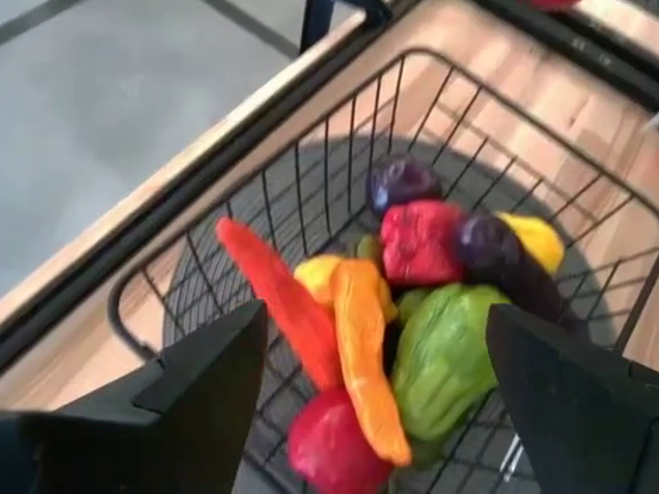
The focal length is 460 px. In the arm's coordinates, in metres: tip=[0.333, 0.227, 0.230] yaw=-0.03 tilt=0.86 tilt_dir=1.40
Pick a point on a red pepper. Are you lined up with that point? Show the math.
Red pepper: at (418, 229)
Going straight down, the gripper lands at: (315, 426)
Offset right in the image ≈ 0.064 m
Offset up in the image ≈ 0.122 m
Image right, in the arm's axes = (cos(yaw), sin(yaw)) = (cos(-0.03), sin(-0.03)) = (1.000, -0.030)
Image up, in the arm's axes = (-sin(yaw), cos(yaw)) = (0.030, 1.000)
Move = offset right * image right + offset up * image up = 0.064 * (1.000, -0.030) + 0.122 * (0.030, 1.000) = (0.068, 0.120) m
New position = tip + move = (0.333, 0.227) + (0.068, 0.120) = (0.401, 0.347) m
Length of the move = sqrt(0.068^2 + 0.120^2) = 0.138 m
Lined up (within 0.02 m)? 0.138 >= 0.02, so no
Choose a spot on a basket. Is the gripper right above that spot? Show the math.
Basket: at (311, 228)
Going straight down, the gripper lands at: (315, 426)
Offset right in the image ≈ -0.002 m
Offset up in the image ≈ 0.166 m
Image right, in the arm's axes = (cos(yaw), sin(yaw)) = (cos(-0.03), sin(-0.03)) = (1.000, -0.030)
Image up, in the arm's axes = (-sin(yaw), cos(yaw)) = (0.030, 1.000)
Move = offset right * image right + offset up * image up = -0.002 * (1.000, -0.030) + 0.166 * (0.030, 1.000) = (0.003, 0.166) m
New position = tip + move = (0.333, 0.227) + (0.003, 0.166) = (0.336, 0.393) m
Length of the move = sqrt(0.003^2 + 0.166^2) = 0.166 m
Lined up (within 0.02 m)? 0.166 >= 0.02, so no
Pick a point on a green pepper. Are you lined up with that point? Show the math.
Green pepper: at (443, 375)
Going straight down, the gripper lands at: (315, 426)
Offset right in the image ≈ 0.072 m
Offset up in the image ≈ 0.025 m
Image right, in the arm's axes = (cos(yaw), sin(yaw)) = (cos(-0.03), sin(-0.03)) = (1.000, -0.030)
Image up, in the arm's axes = (-sin(yaw), cos(yaw)) = (0.030, 1.000)
Move = offset right * image right + offset up * image up = 0.072 * (1.000, -0.030) + 0.025 * (0.030, 1.000) = (0.073, 0.023) m
New position = tip + move = (0.333, 0.227) + (0.073, 0.023) = (0.406, 0.250) m
Length of the move = sqrt(0.073^2 + 0.023^2) = 0.077 m
Lined up (within 0.02 m)? 0.077 >= 0.02, so no
